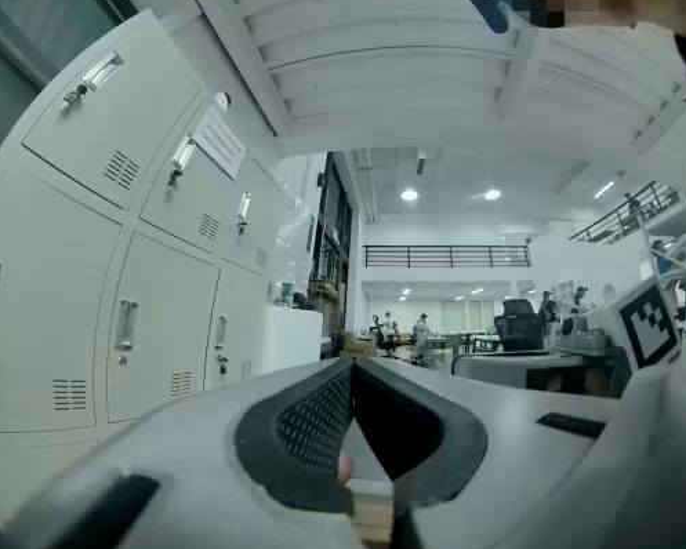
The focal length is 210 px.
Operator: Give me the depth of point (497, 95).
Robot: 104.0 cm
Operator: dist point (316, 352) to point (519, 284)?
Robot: 643.3 cm
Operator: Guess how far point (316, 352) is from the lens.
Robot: 130.9 cm
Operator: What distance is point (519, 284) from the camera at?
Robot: 497.1 cm
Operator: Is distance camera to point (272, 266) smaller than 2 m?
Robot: Yes
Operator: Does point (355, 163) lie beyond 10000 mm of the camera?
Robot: No
